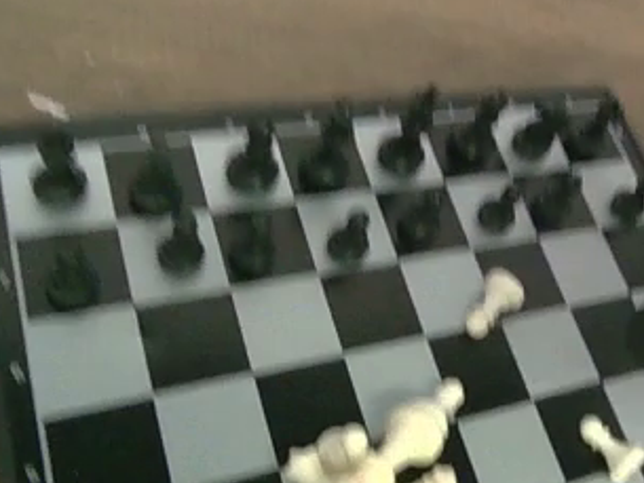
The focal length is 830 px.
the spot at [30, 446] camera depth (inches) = 10.1
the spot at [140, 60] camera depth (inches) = 14.0
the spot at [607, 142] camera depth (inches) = 14.5
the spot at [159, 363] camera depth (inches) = 10.8
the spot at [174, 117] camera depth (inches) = 12.8
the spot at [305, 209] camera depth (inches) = 12.4
